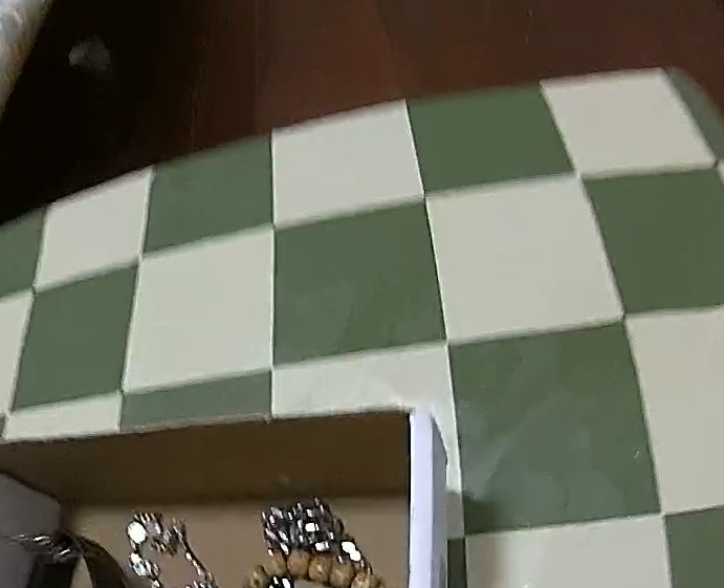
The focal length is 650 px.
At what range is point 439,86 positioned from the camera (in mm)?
1043

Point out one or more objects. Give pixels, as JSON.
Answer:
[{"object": "wooden bead bracelet", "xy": [339, 572]}]

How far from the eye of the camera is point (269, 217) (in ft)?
1.086

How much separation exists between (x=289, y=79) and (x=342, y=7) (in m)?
0.243

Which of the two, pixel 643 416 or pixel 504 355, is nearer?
pixel 643 416

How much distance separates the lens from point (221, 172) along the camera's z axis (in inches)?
14.13

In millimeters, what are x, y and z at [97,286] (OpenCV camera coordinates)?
(-144, -8, 337)

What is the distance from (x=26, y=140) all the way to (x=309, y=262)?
1.254 meters

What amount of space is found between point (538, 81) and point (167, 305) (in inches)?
34.48

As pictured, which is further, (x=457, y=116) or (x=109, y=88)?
(x=109, y=88)

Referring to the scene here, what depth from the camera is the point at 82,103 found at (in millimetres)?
1301

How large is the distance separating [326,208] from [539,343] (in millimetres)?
127

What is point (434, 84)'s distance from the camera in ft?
3.441

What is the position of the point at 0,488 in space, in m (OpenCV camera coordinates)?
(-0.148, 0.076, 0.227)

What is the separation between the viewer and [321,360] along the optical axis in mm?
278

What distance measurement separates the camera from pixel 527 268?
280 mm

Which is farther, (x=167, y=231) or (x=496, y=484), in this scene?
(x=167, y=231)

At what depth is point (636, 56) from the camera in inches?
39.68
